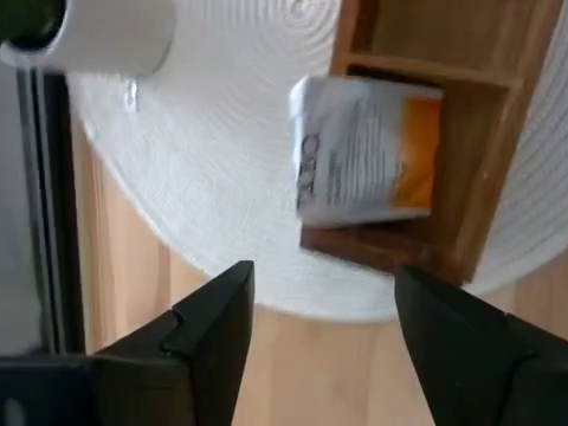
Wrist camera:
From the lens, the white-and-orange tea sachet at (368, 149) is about 6 inches away.
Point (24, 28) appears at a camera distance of 8 inches.
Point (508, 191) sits 7 inches from the camera.
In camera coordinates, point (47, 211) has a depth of 12 inches.
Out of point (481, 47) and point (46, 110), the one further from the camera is point (46, 110).
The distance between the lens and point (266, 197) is 9 inches.
